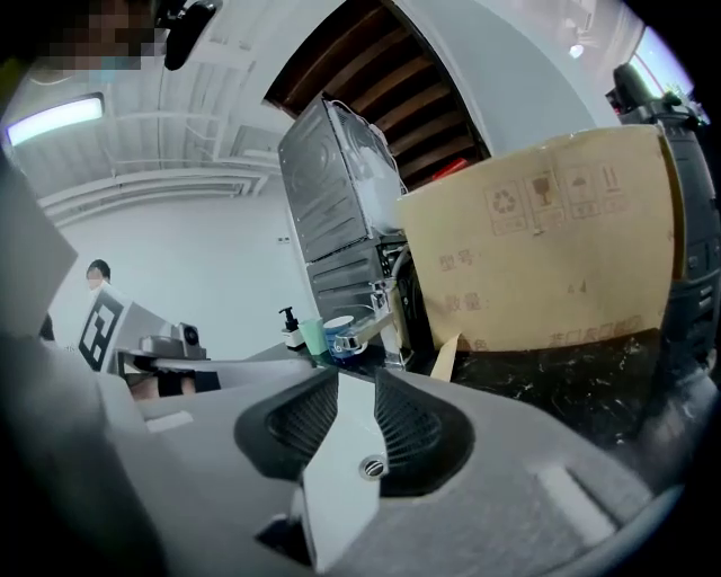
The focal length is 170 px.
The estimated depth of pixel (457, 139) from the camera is 120 cm.
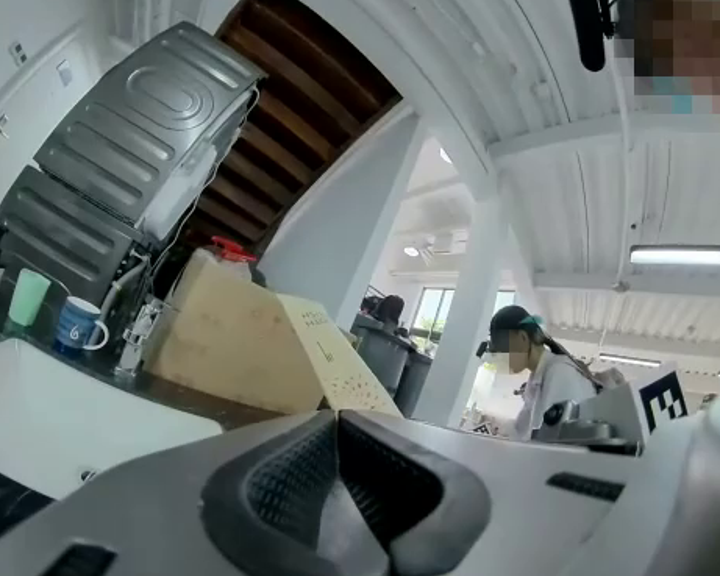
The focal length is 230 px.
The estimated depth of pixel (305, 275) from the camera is 140 cm.
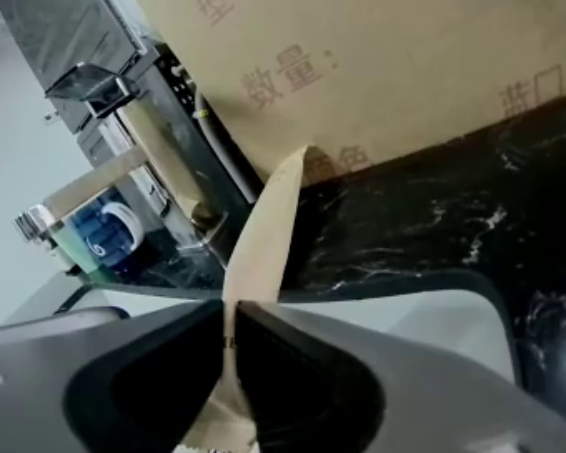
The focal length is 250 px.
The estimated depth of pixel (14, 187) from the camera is 127 cm.
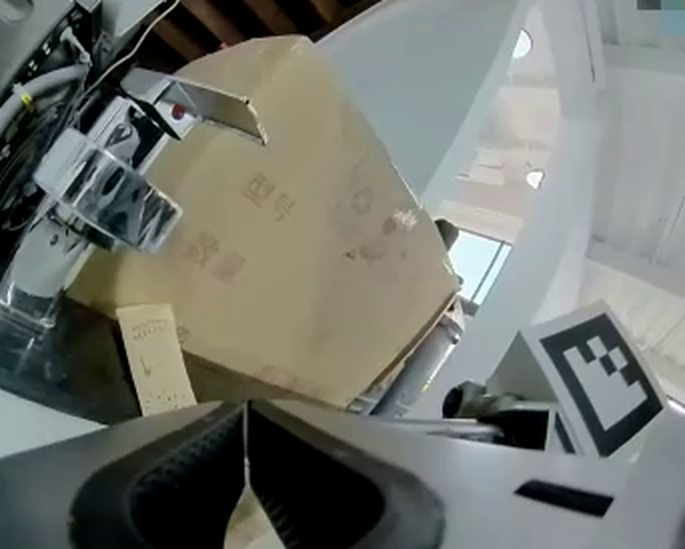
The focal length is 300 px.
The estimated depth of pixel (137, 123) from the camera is 13 cm.
